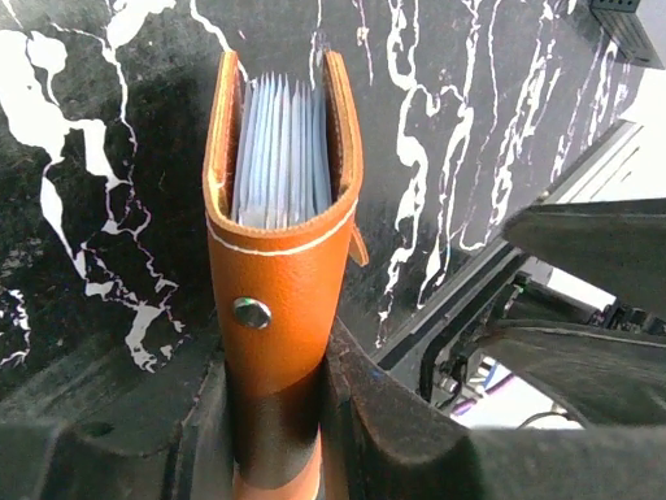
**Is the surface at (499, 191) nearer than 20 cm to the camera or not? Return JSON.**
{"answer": false}

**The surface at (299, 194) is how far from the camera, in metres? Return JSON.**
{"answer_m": 0.098}

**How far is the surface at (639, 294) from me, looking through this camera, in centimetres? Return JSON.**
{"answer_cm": 17.4}

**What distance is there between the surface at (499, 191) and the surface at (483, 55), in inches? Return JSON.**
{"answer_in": 4.1}

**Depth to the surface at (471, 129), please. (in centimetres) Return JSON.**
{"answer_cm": 28.5}

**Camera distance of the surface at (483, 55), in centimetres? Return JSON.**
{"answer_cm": 26.4}

